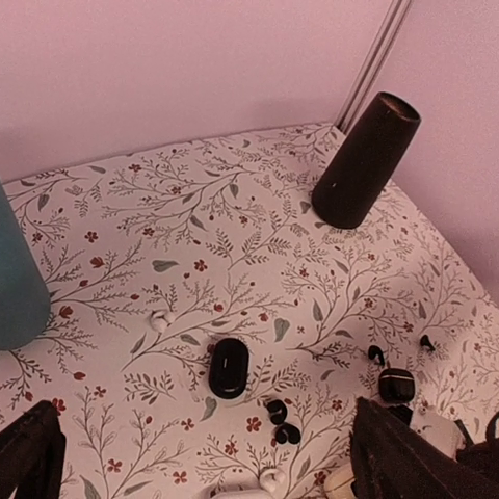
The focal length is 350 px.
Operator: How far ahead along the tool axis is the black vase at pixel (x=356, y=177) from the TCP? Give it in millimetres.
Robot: 397 millimetres.
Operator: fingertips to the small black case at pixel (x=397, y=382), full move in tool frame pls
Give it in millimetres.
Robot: Right 231 millimetres, down 219 millimetres, forward 197 millimetres.
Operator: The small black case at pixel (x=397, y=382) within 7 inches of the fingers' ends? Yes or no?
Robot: No.
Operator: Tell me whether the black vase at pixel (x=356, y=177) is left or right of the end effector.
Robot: Right.
